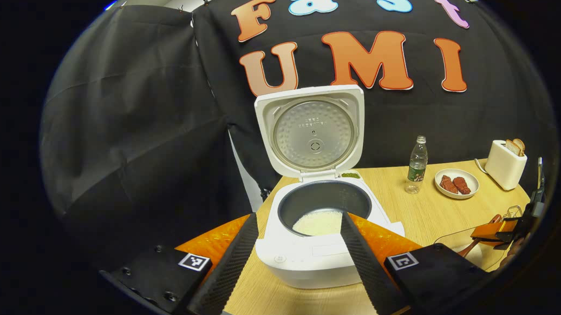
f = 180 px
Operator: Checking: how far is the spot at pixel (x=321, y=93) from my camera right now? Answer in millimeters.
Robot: 323 mm, roughly.
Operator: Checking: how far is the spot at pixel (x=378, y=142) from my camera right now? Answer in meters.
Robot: Depth: 0.662 m.
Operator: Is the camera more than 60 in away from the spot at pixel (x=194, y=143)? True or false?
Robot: false
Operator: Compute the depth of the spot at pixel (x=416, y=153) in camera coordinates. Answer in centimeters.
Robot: 41.3 cm.
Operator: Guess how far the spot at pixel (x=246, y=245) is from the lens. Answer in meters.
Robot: The camera is 0.115 m from the spot at pixel (x=246, y=245).
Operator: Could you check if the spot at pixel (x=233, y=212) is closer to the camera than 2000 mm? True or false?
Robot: true
